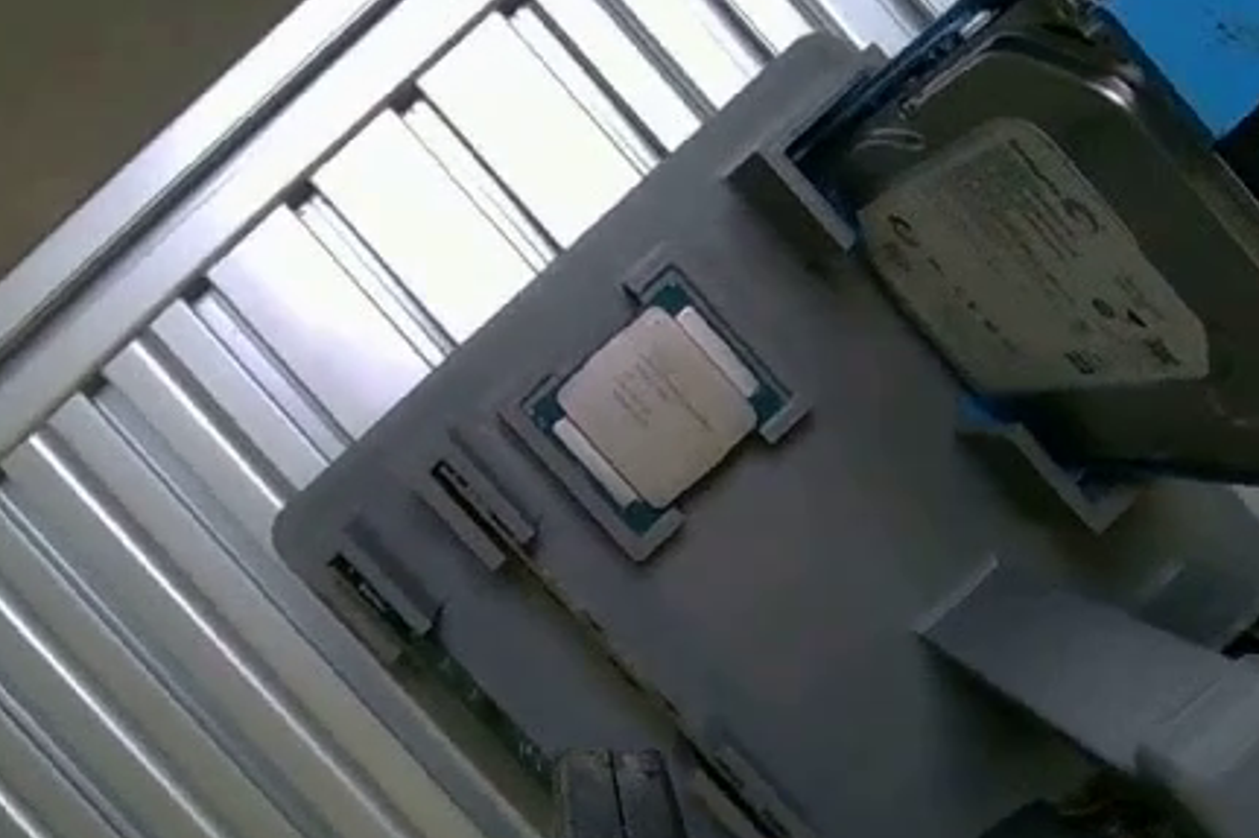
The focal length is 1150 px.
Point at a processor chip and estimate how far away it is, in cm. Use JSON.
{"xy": [652, 401], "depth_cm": 30.1}
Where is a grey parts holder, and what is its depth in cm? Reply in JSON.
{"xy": [731, 626], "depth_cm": 31.9}
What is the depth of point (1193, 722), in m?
0.19
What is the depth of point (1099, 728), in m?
0.21
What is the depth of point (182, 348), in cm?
32.3
